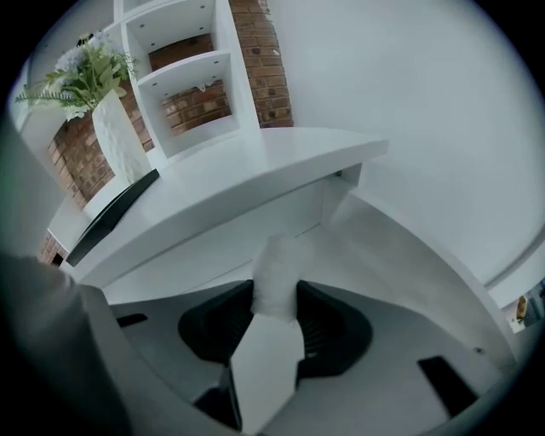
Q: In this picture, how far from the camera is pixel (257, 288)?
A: It's 3.6 in away.
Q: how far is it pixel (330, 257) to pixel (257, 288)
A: I get 3.8 in.
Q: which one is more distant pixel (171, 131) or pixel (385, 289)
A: Farther: pixel (171, 131)
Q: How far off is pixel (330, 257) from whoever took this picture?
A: Around 5.6 in.
